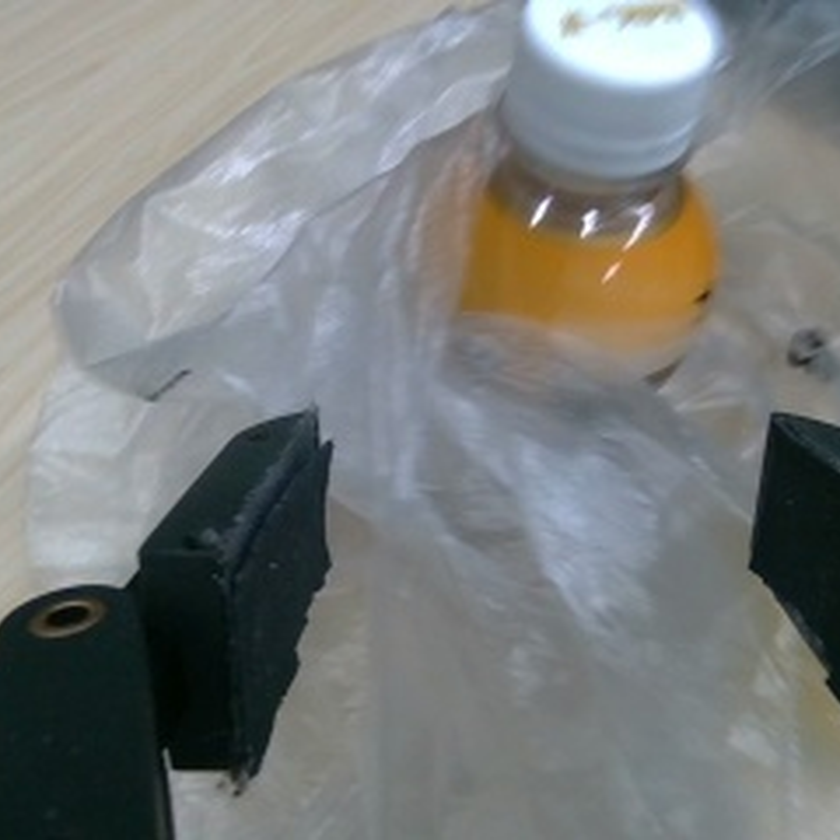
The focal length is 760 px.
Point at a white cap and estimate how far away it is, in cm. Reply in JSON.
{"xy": [617, 61], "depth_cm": 10.1}
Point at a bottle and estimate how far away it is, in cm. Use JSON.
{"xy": [593, 264], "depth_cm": 12.2}
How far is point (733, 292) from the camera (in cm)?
29.1
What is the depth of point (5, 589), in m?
0.224
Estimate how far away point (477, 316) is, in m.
0.135
